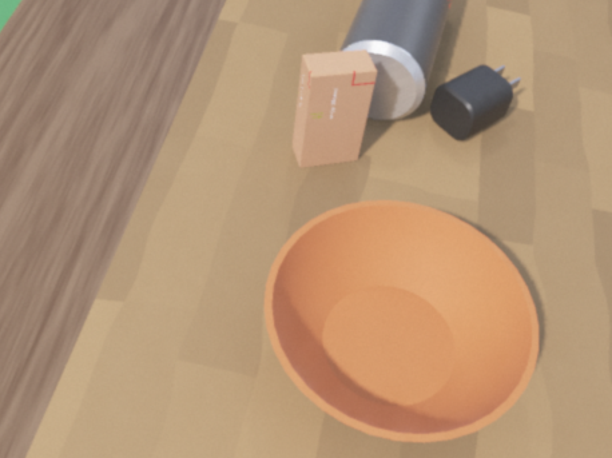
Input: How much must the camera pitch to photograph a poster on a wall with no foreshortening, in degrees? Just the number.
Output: 52
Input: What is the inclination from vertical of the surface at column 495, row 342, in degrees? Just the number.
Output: 38
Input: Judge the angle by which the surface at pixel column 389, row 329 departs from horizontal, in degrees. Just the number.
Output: 0
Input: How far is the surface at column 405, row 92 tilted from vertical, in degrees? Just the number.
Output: 0
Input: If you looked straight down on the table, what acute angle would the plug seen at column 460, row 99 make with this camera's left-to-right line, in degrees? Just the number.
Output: 39
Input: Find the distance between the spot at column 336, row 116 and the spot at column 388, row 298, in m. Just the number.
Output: 0.096
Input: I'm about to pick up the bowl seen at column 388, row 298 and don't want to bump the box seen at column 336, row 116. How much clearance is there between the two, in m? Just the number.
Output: 0.055
